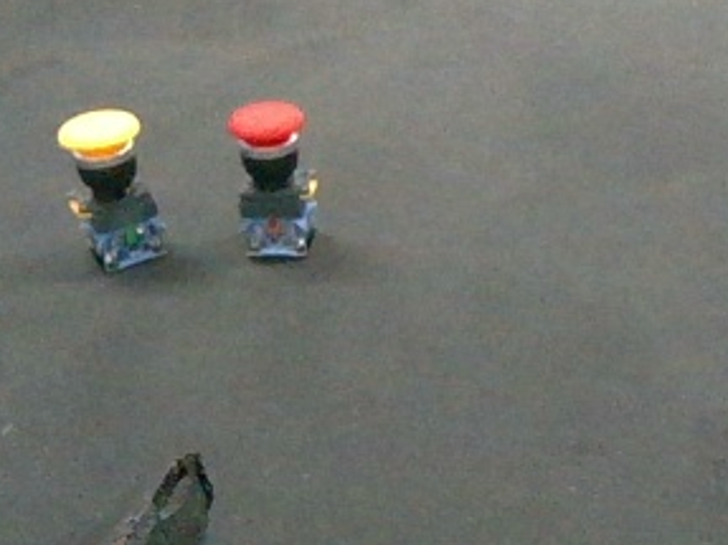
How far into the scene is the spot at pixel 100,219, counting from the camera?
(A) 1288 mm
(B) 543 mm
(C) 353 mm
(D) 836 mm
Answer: B
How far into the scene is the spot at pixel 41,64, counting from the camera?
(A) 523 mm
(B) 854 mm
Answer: B
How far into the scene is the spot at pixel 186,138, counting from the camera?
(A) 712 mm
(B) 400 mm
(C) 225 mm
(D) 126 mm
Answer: A
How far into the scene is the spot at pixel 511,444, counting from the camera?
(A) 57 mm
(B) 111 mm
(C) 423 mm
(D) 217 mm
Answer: C
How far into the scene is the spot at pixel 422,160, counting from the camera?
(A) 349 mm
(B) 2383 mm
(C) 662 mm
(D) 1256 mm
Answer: C
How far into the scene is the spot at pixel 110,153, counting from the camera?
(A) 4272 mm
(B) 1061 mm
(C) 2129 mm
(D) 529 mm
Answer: D
